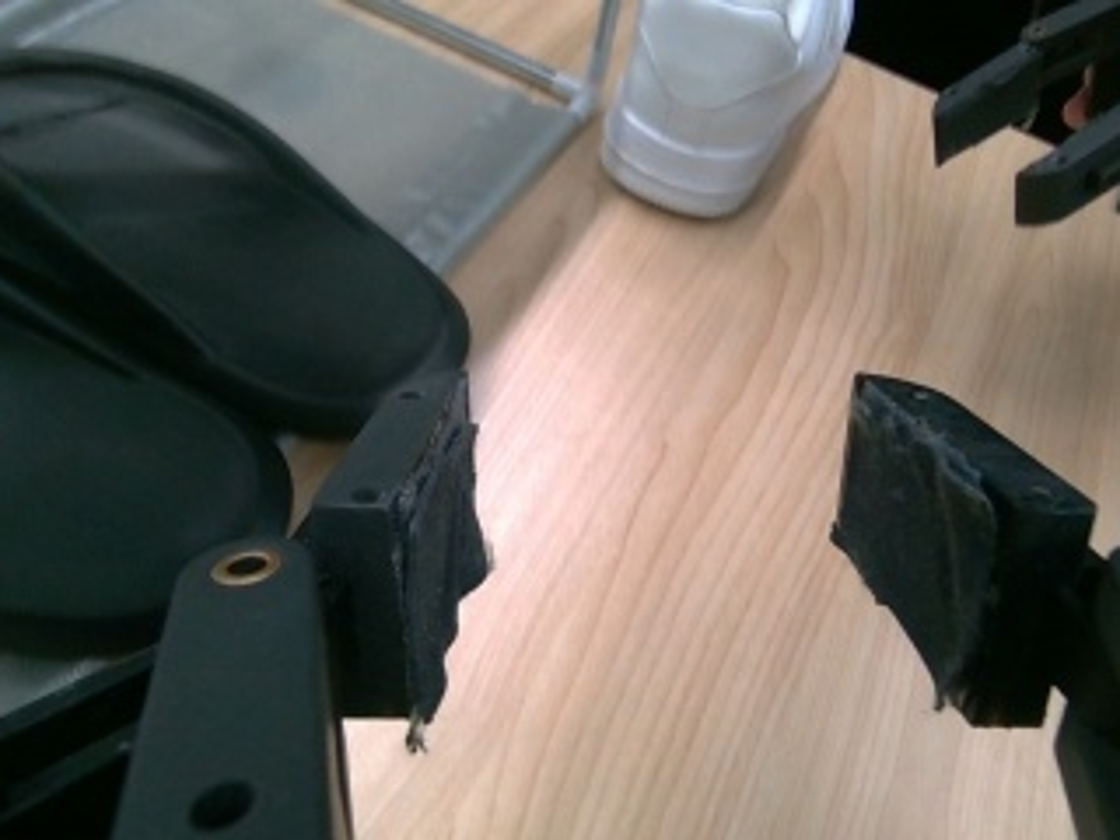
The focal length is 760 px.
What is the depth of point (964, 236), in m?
0.407
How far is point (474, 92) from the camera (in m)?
0.402
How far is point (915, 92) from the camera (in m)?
0.474
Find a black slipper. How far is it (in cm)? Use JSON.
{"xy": [61, 173], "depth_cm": 28.3}
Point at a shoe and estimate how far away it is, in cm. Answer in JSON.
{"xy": [736, 61], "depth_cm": 31.5}
